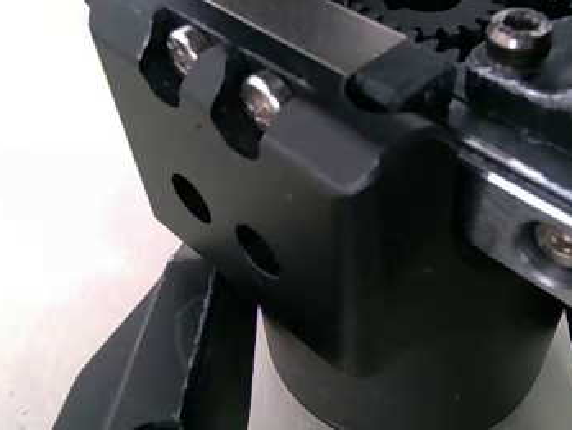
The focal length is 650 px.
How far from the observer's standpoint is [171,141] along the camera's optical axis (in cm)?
6.3

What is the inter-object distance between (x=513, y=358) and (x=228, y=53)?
0.050 m

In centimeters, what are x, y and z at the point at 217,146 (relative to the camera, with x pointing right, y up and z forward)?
(-0.6, 0.6, 5.8)

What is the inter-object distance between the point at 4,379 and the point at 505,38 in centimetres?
9.3

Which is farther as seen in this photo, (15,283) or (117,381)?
(15,283)

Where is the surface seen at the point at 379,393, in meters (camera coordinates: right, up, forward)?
(0.011, -0.022, 0.077)

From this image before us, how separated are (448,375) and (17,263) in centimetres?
8.4

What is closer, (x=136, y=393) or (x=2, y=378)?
(x=136, y=393)

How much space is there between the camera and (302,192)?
0.052 m

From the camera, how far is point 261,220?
0.058 meters

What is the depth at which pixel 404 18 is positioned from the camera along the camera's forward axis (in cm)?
6.4

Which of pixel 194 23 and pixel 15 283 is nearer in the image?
pixel 194 23

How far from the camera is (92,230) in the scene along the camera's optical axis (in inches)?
4.97

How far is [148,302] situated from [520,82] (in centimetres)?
4.4

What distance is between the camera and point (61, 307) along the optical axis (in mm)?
115

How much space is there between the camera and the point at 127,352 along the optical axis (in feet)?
0.214

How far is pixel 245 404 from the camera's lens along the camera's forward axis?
7.7cm

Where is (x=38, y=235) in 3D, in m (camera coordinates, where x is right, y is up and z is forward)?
(-0.047, -0.004, 0.127)

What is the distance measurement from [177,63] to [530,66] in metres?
0.033

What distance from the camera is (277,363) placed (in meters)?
0.094
